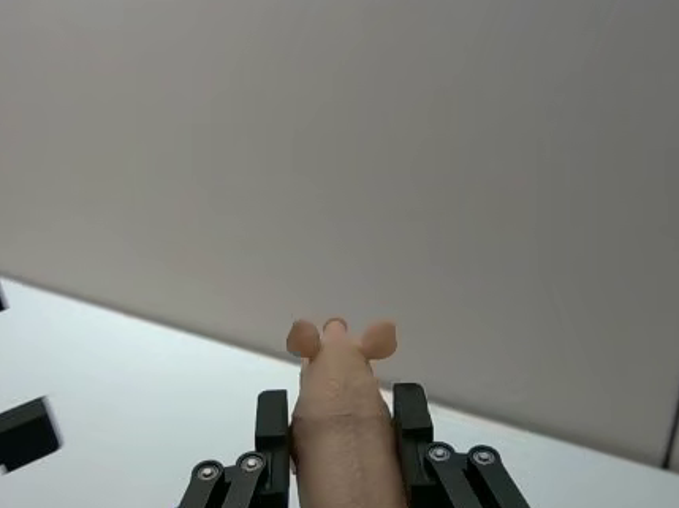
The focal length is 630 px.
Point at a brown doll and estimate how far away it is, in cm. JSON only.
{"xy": [352, 496], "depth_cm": 13.8}
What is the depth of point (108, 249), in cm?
70.8
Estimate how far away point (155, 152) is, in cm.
61.5
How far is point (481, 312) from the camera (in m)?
0.505
